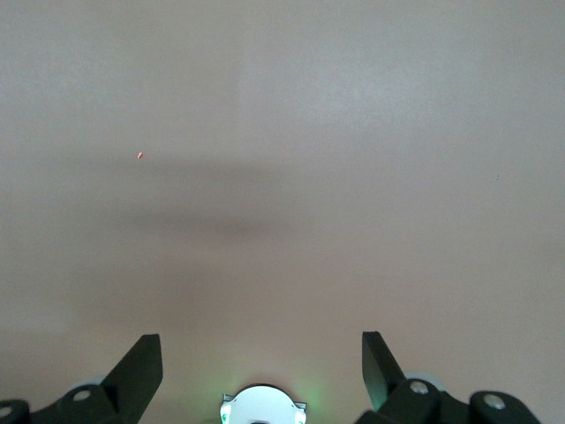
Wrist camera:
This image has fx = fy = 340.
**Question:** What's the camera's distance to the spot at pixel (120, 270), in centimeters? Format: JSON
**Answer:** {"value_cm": 69.0}

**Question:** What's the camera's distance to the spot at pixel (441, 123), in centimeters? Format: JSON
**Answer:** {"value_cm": 58.7}

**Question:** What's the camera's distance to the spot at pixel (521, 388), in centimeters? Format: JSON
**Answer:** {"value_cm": 72.0}

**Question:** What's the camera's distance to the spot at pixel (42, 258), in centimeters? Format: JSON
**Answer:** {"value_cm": 69.0}

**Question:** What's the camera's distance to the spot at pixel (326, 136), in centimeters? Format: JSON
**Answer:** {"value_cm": 60.2}

